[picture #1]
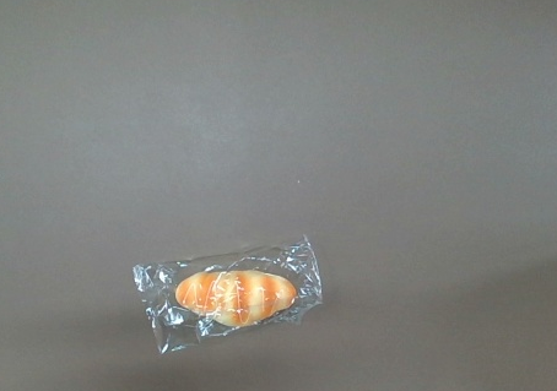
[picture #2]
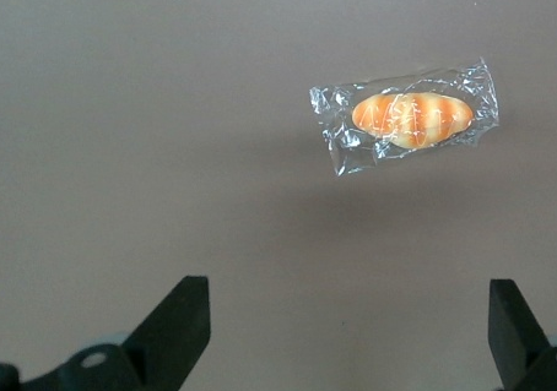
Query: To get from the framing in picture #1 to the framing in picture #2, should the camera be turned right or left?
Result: left
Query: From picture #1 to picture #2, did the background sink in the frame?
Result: no
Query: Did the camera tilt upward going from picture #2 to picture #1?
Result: yes
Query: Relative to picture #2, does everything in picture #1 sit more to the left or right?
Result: left
